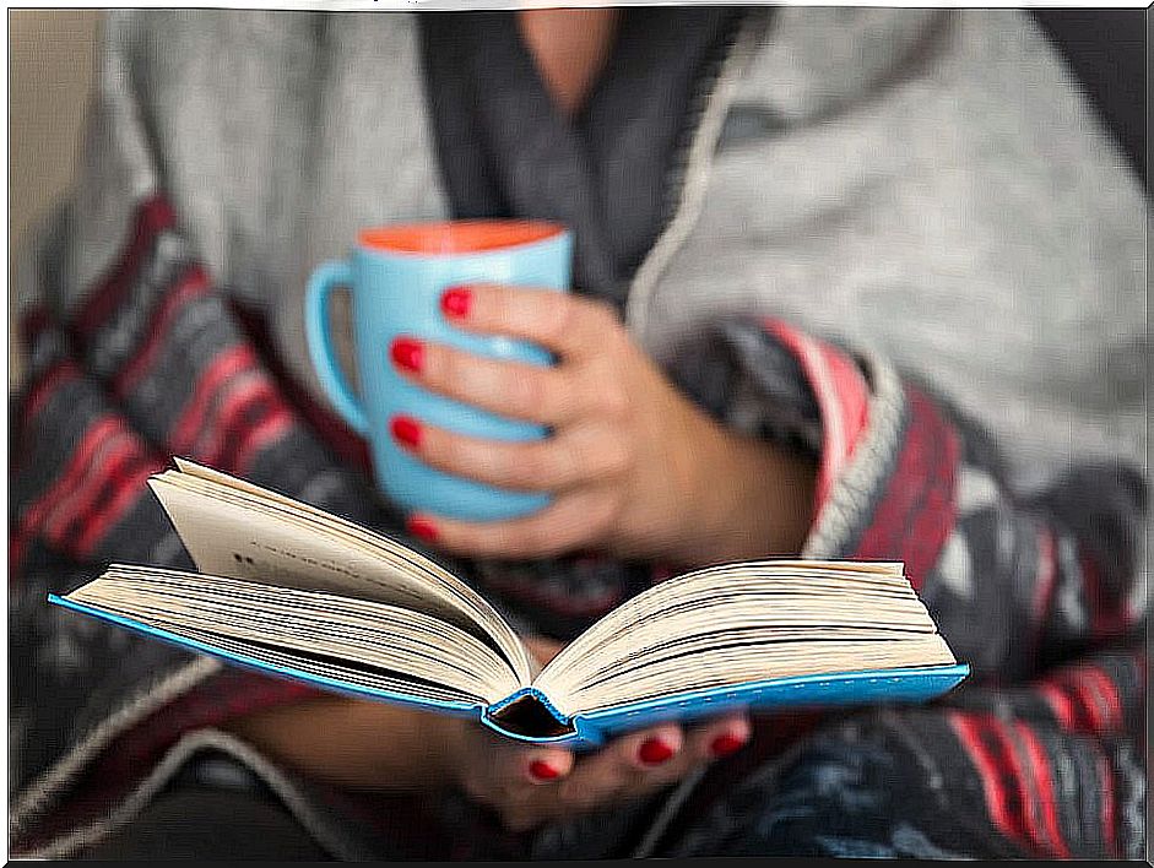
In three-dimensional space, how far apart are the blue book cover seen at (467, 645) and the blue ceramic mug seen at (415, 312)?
roughly 0.203 m
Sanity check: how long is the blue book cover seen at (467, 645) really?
Somewhere around 0.258 m.
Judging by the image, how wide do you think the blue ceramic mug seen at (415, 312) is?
It measures about 0.110 m.
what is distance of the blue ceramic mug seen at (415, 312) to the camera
0.698 m, roughly.
